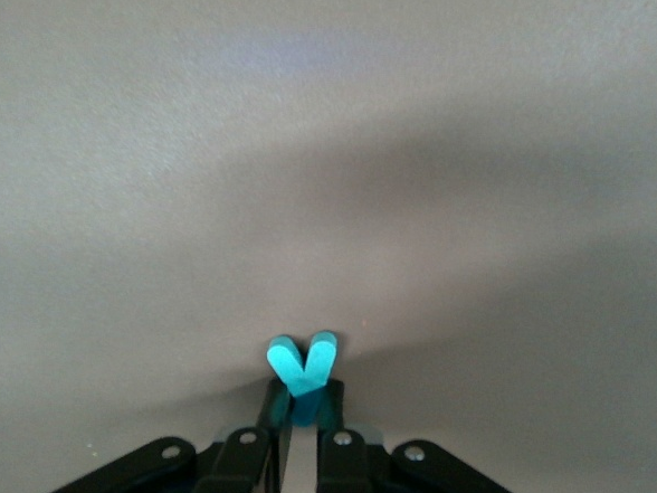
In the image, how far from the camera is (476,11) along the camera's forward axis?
12.9 centimetres

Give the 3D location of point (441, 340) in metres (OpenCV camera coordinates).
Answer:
(0.040, 0.033, 0.152)

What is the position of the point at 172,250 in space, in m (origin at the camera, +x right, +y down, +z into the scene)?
(-0.054, 0.002, 0.151)

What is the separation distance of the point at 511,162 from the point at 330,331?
0.273 ft

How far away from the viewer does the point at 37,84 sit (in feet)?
0.465

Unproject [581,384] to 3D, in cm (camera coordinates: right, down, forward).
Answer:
(9.1, 5.0, 15.3)

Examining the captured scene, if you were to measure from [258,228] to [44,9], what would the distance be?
95 mm

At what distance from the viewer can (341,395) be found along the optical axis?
5.84 inches

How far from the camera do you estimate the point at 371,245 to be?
0.146 metres

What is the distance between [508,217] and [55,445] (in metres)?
0.193

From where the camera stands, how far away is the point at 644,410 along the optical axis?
6.04 inches

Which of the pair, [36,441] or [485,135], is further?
[36,441]

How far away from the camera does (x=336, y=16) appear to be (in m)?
0.132

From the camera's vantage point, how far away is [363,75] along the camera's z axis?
0.135 m

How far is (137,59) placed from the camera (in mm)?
138

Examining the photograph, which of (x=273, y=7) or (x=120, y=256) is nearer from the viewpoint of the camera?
(x=273, y=7)

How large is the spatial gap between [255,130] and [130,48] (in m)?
0.047

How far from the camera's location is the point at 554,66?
0.131 metres

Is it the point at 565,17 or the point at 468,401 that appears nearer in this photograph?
the point at 565,17

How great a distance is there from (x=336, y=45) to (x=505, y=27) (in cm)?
5.1

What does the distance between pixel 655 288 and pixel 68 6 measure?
0.212 m
